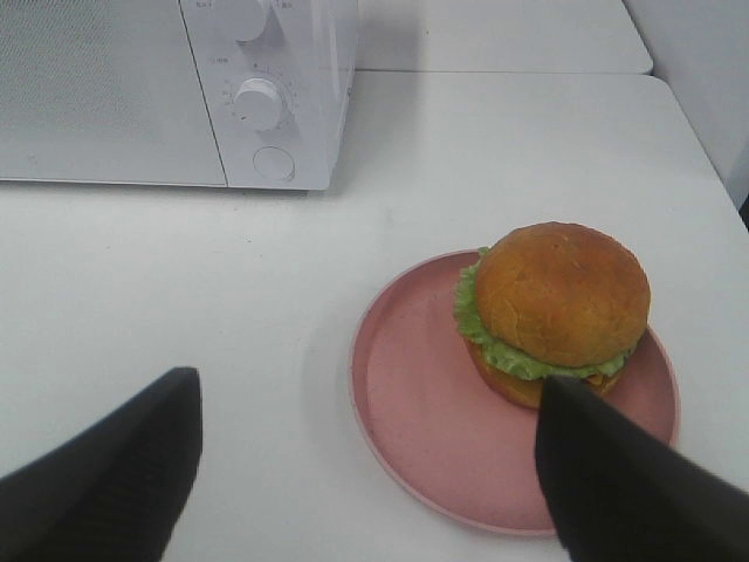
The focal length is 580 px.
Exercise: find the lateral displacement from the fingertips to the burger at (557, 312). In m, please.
Right by 0.095 metres.
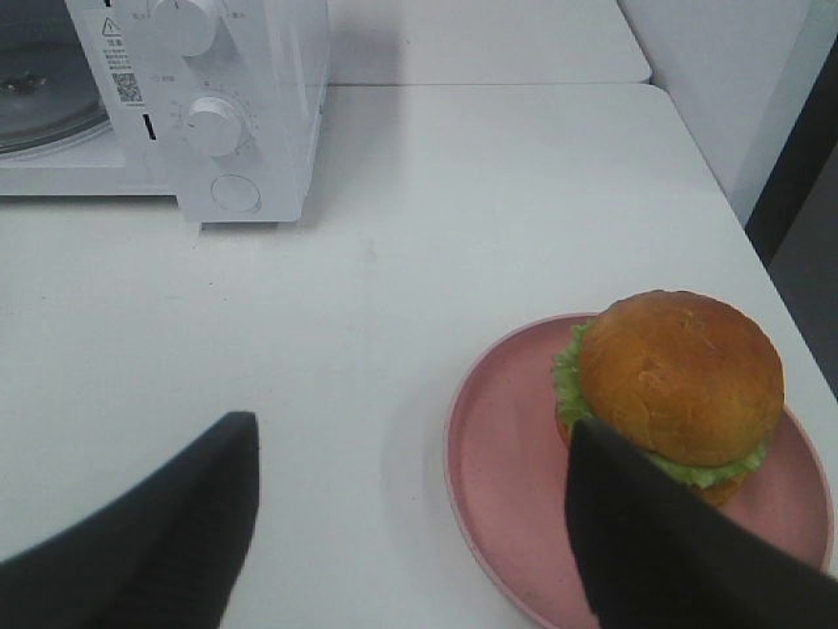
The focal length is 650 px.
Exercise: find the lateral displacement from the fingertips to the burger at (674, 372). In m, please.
Right by 0.120 metres.
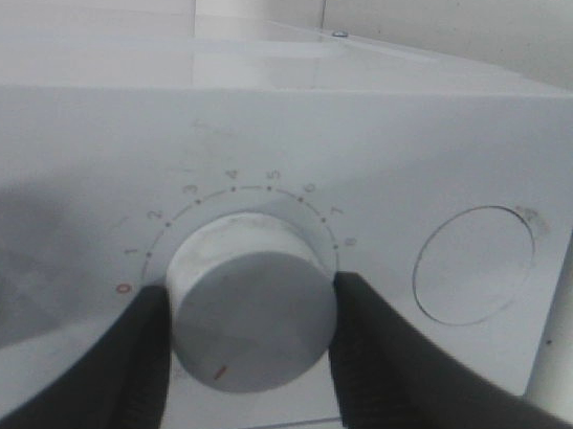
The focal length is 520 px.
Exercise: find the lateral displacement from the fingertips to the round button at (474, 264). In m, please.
Right by 0.062 metres.
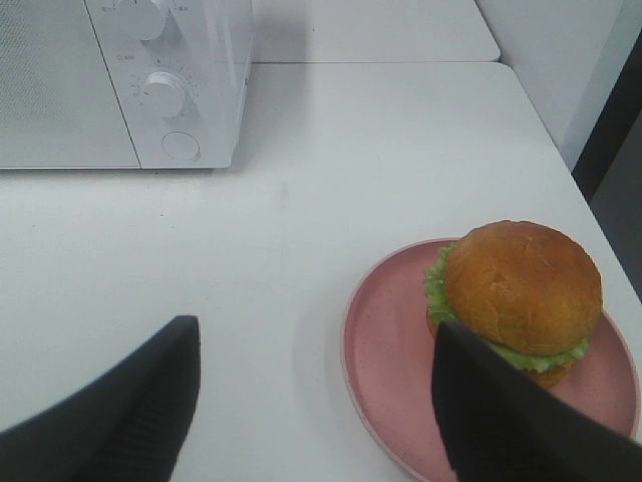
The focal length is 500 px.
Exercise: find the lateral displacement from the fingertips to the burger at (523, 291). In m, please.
Right by 0.123 metres.
